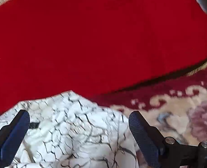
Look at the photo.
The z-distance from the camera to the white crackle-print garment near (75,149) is 0.20 metres.
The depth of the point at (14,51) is 0.45 metres.
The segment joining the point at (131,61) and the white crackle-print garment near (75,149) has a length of 0.30 metres.
